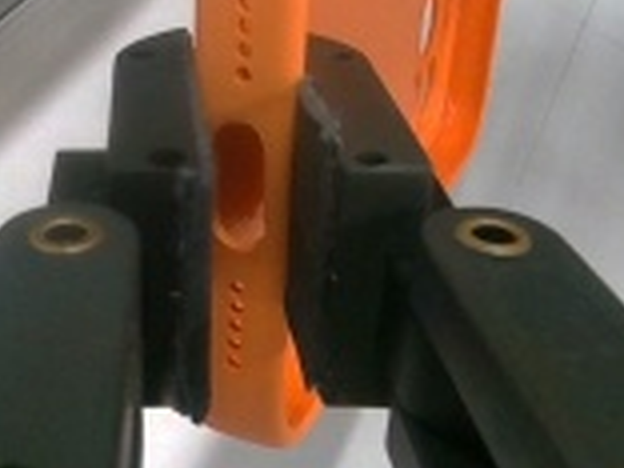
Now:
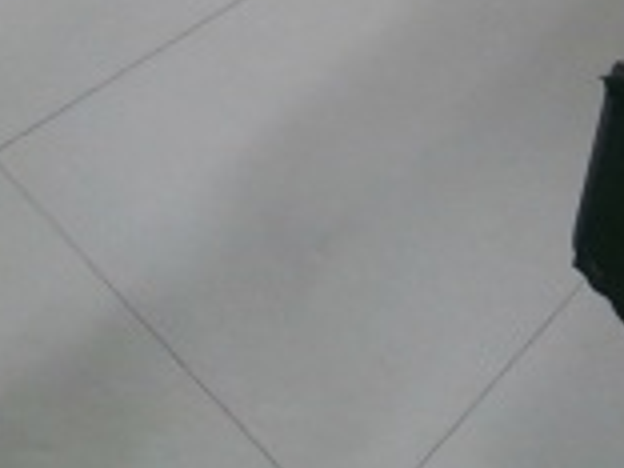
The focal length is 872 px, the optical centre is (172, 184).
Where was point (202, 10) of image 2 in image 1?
out of view
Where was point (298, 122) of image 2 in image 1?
out of view
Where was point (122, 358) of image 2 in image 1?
out of view
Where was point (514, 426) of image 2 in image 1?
out of view
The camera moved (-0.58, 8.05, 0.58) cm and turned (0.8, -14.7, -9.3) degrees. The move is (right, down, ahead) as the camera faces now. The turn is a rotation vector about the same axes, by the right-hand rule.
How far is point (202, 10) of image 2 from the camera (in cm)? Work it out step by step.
Match in image 1: out of view, so can't triangulate
Estimated depth: about 19.2 cm
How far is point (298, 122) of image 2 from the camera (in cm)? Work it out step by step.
Match in image 1: out of view, so can't triangulate
Estimated depth: about 17.8 cm
